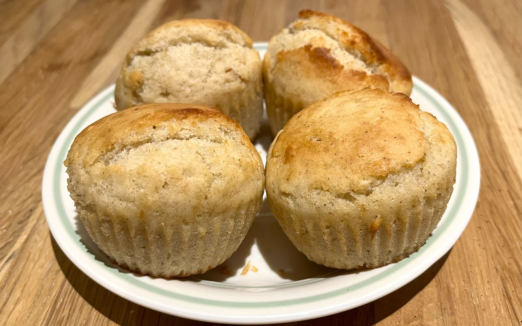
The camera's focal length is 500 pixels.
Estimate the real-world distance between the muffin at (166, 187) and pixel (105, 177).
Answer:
0.023 metres.
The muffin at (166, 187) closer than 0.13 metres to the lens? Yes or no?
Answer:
No.
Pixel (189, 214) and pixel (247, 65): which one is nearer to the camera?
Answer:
Pixel (189, 214).
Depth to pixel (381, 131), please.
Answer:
0.187 metres.
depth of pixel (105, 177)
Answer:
0.178 metres.
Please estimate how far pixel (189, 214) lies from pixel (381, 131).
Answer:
0.078 metres.
